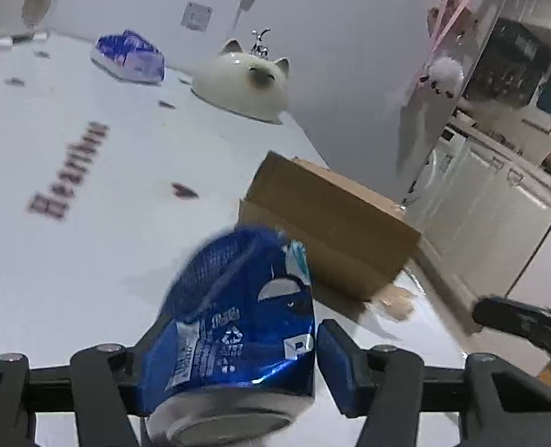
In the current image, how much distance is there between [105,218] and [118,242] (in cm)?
2.9

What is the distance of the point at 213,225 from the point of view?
0.379 metres

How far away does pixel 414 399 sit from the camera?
0.082 meters

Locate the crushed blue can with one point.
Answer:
[243, 327]

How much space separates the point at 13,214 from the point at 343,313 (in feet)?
0.826

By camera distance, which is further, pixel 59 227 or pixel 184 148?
pixel 184 148

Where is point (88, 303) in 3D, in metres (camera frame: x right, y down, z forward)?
(-0.102, 0.044, 0.232)

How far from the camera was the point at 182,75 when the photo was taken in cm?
88.0

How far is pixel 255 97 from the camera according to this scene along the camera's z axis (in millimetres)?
767

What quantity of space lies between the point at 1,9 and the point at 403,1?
826mm

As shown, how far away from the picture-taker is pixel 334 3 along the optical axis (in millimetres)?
906

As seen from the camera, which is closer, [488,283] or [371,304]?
[371,304]

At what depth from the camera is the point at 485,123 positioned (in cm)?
295.1

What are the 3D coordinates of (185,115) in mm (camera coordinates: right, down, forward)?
(-129, -156, 637)

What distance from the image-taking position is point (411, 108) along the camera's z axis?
3.455 feet

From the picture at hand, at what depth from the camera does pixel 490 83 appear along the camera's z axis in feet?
9.877

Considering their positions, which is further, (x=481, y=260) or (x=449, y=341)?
(x=481, y=260)

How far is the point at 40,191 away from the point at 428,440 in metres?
0.319
